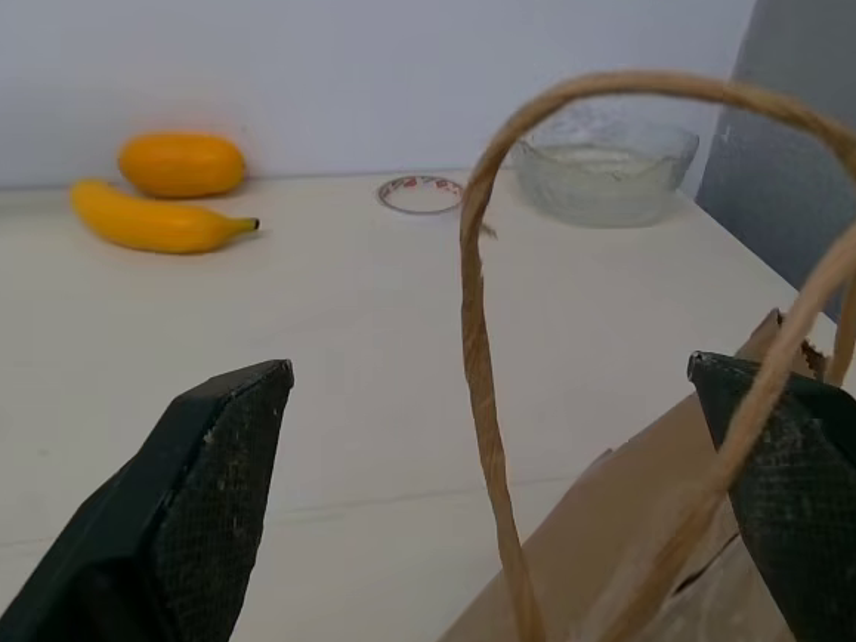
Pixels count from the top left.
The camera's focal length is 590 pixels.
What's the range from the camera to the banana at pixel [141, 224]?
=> ~465 mm
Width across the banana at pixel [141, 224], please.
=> ~42 mm
